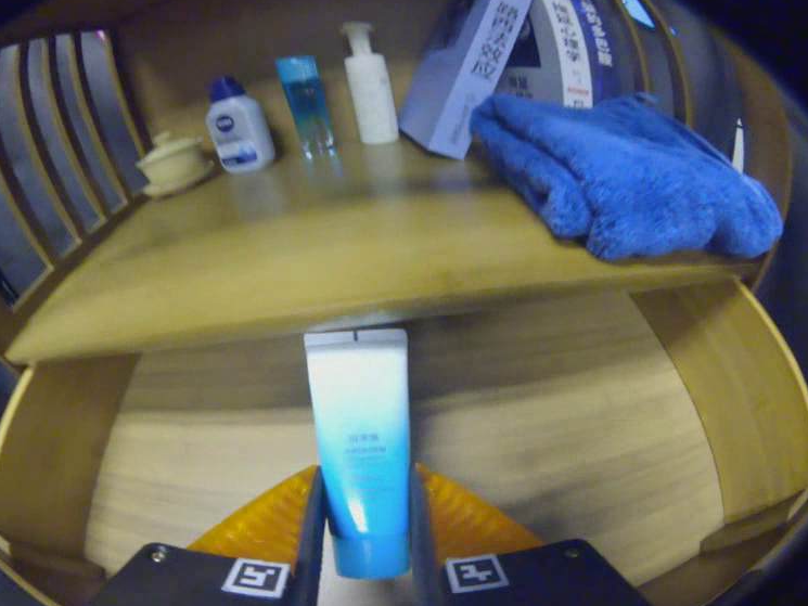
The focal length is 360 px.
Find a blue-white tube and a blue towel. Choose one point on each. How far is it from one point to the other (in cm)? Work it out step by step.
Blue-white tube: at (361, 443), depth ≈ 13.7 cm
Blue towel: at (625, 178), depth ≈ 11.0 cm
Difference across the image ≈ 17.6 cm
Depth difference = 13.7 - 11.0 = 2.7 cm
Straight-line distance = √(difference across the image² + depth difference²) = √(17.6² + 2.7²) = 17.8 cm
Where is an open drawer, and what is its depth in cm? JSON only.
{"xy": [533, 443], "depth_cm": 21.4}
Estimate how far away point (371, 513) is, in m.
0.125
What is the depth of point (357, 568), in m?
0.112
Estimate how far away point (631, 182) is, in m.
0.109
